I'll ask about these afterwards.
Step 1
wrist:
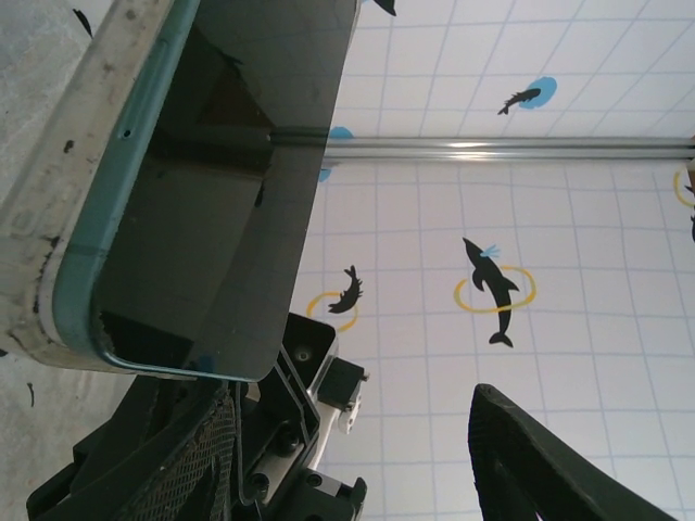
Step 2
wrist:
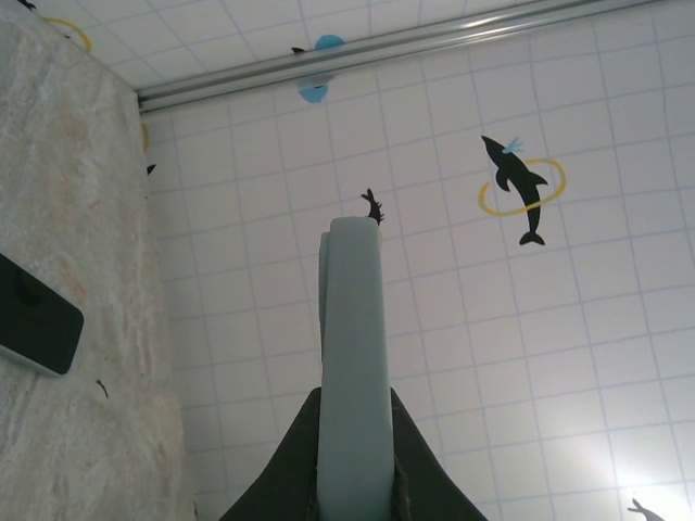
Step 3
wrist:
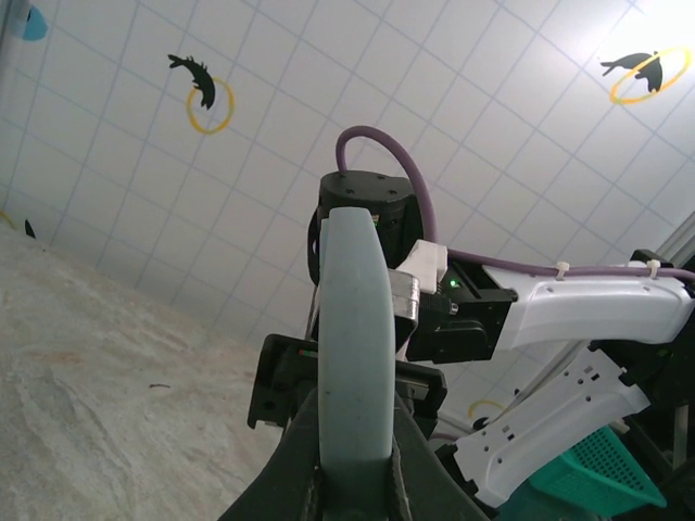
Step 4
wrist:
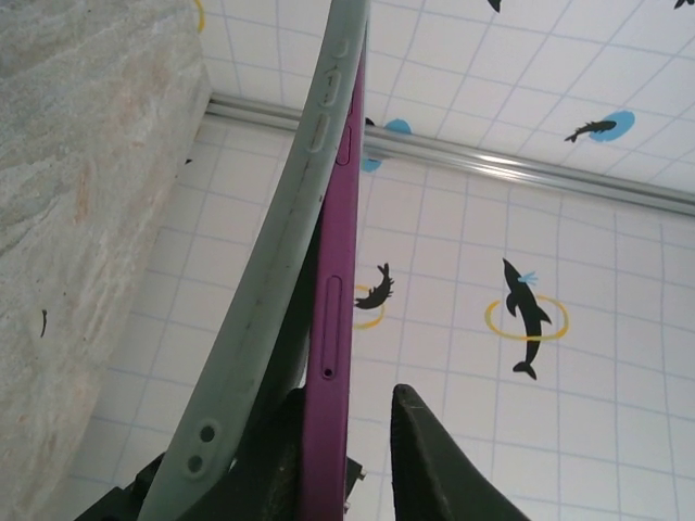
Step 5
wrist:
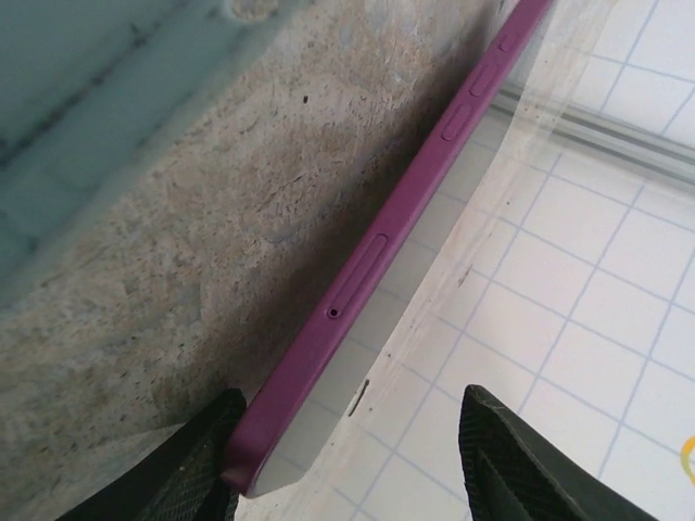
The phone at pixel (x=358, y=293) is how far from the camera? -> 3.2 in
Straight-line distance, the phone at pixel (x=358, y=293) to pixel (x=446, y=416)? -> 15.9 in
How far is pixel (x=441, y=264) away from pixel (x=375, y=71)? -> 7.4 in
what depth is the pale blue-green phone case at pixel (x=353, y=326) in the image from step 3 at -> 2.6 in
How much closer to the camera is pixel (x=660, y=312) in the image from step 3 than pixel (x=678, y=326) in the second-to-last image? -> 13.0 in
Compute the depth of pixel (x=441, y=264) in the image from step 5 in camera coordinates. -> 10.1 in
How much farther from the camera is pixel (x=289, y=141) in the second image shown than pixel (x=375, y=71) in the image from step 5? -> 24.0 in
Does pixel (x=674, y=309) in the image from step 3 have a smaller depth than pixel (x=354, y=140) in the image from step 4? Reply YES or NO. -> NO
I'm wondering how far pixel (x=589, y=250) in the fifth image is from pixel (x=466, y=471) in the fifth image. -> 18.6 in
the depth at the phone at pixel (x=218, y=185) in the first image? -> 3.5 in
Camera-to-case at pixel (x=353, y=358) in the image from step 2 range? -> 3.2 in
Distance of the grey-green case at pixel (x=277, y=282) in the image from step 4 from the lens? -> 3.1 in
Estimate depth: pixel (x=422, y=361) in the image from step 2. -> 26.1 in
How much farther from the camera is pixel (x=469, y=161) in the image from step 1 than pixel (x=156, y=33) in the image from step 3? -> 7.1 in
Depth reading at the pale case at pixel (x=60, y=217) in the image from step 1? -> 2.4 in
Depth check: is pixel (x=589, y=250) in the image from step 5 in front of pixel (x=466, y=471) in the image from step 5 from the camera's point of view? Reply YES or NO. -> NO
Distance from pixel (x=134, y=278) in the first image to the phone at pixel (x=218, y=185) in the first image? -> 1.1 in
